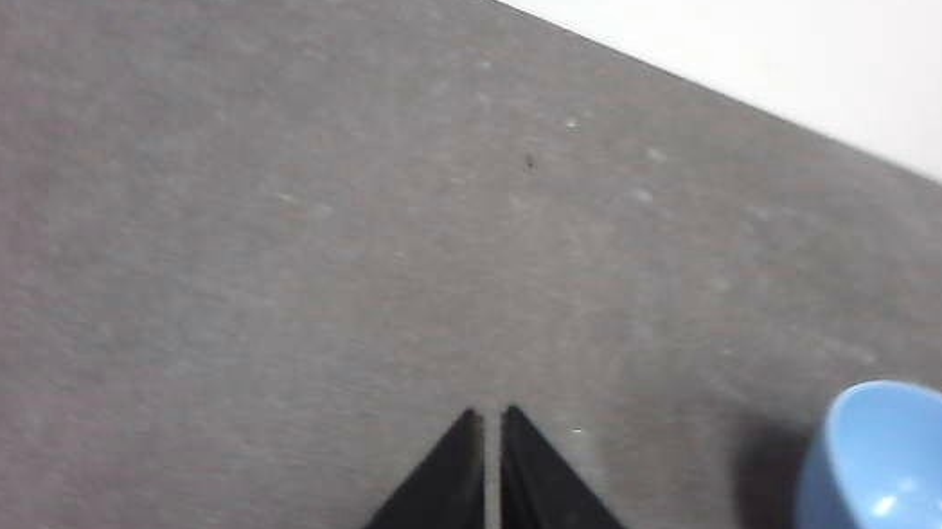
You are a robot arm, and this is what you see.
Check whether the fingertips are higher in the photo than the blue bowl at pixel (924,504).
Yes.

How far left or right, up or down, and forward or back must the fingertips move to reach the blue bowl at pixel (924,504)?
Approximately 16.7 cm to the right, 13.9 cm down and 15.9 cm forward.

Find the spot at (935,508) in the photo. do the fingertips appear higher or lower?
In the photo, the fingertips appear higher than the spot at (935,508).

